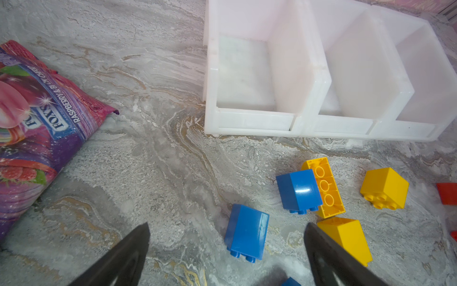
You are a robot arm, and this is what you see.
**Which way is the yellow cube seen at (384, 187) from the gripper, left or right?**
Hmm, right.

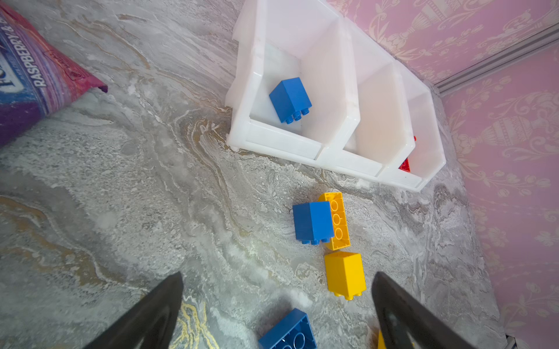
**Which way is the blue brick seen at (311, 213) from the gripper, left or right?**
Hmm, right.

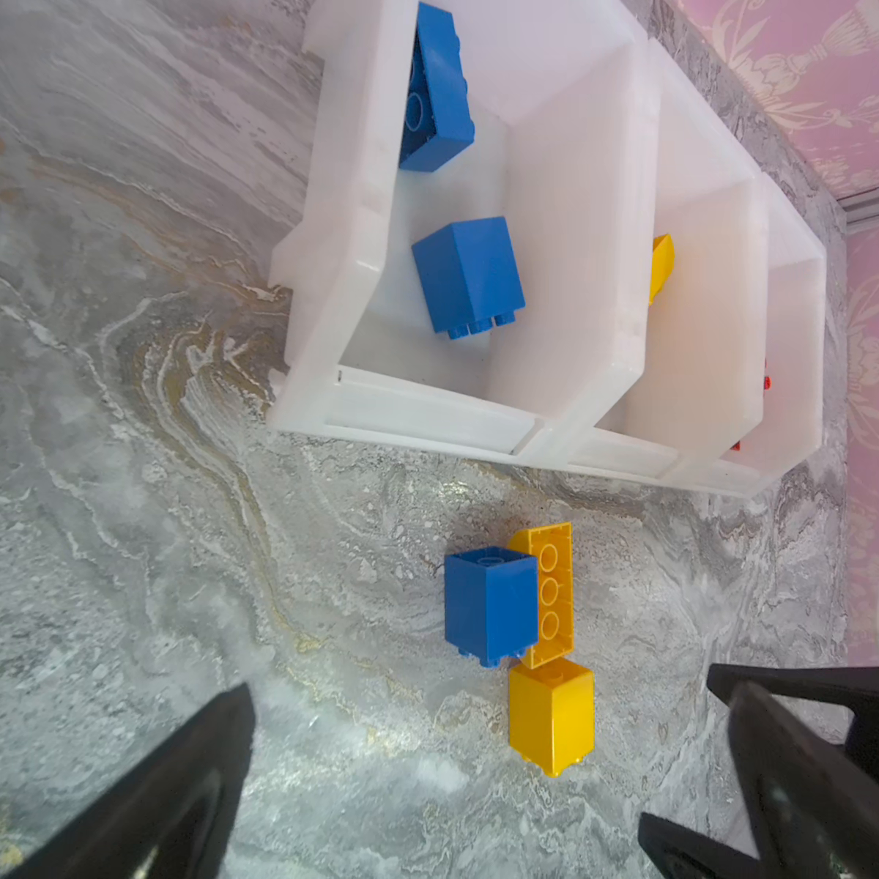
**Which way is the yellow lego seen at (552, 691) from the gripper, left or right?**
Hmm, right.

